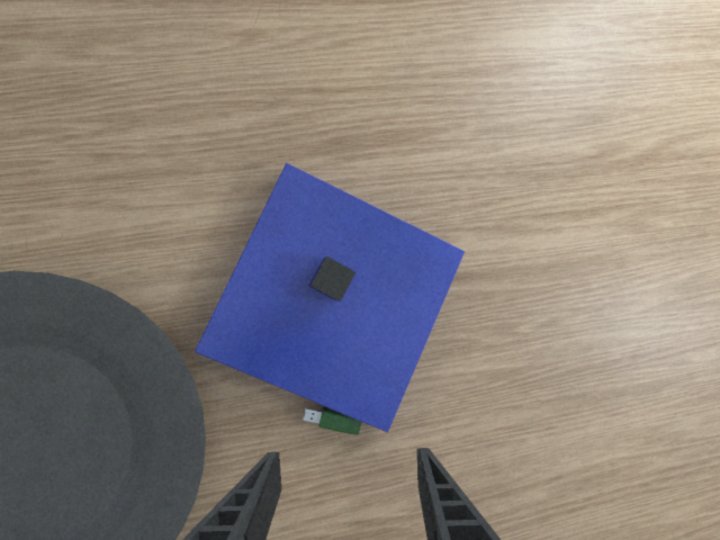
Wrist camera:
**Question:** How far in front of the tool tip does the block at (332, 279) sit along the gripper's axis, ignoring sideways offset, in cm? A rough figure will do.
**Answer:** 15 centimeters

**Question:** How far in front of the tool tip does the plate at (92, 416) sit along the gripper's axis, ignoring sideways offset, in cm? A rough figure will do.
**Answer:** 15 centimeters

**Question:** How far in front of the tool tip does the box at (318, 331) sit along the gripper's axis, ignoring sideways offset, in cm? A rough figure will do.
**Answer:** 17 centimeters

**Question:** How far in front of the tool tip does the plug at (332, 420) sit along the gripper's axis, ignoring sideways offset, in cm? A rough figure will do.
**Answer:** 17 centimeters

